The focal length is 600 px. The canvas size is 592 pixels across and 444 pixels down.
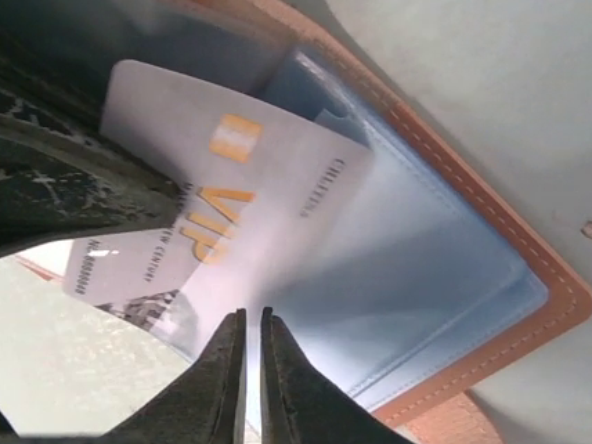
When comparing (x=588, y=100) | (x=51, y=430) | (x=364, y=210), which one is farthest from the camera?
(x=51, y=430)

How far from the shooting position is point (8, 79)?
0.105m

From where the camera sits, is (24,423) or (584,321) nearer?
(584,321)

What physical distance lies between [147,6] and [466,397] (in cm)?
11.4

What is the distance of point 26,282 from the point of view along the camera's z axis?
207 mm

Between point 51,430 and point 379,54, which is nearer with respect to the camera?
point 379,54

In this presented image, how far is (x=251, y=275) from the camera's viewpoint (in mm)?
150

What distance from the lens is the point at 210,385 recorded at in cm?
9.5

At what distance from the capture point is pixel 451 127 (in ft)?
0.407

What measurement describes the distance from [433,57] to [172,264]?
8.1 centimetres

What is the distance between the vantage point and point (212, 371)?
3.99 inches

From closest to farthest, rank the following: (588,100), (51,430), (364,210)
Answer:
1. (588,100)
2. (364,210)
3. (51,430)

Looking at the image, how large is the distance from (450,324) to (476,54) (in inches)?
2.24

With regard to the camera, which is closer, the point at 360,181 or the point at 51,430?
the point at 360,181

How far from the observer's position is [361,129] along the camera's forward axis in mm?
126

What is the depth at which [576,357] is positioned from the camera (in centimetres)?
13.3

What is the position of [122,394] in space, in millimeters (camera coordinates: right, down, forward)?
(-63, 63, 211)

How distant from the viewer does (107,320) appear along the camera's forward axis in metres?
0.197

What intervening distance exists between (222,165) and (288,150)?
15 millimetres

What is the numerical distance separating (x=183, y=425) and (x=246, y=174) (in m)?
0.068

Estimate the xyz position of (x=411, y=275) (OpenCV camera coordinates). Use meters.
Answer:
(0.025, 0.012, 0.133)

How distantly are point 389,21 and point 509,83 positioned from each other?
1.02 inches

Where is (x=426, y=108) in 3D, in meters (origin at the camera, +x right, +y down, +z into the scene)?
(0.026, -0.023, 0.124)
